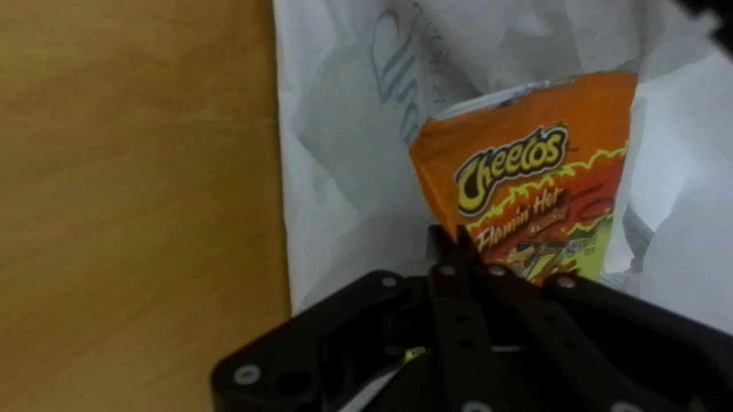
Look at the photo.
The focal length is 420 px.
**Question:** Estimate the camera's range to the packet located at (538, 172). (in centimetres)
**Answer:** Depth: 15.7 cm.

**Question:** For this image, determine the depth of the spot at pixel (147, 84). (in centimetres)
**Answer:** Its depth is about 13.2 cm.

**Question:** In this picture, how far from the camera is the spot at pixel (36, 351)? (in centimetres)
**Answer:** Close to 10.9 cm.

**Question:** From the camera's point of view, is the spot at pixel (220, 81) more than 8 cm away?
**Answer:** yes

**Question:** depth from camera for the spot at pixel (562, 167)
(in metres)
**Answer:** It's about 0.159 m away.

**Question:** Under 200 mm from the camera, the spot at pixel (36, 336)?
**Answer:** yes

